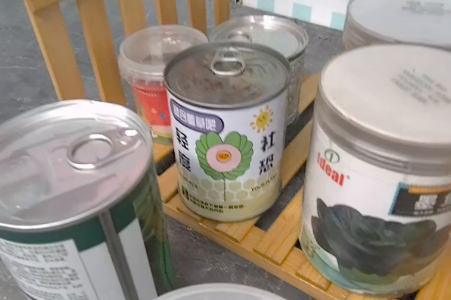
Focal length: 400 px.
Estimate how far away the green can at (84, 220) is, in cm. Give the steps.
Actual size ≈ 6.7 cm
Edges: (9, 269), (155, 174)
Apparent size = √((155 - 9)² + (269 - 174)²) = 174 px
Depth = focal length · actual size / apparent size = 400 · 6.7 / 174 = 15.4 cm
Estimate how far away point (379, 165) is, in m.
0.172
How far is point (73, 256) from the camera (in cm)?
14.9
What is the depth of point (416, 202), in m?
0.178
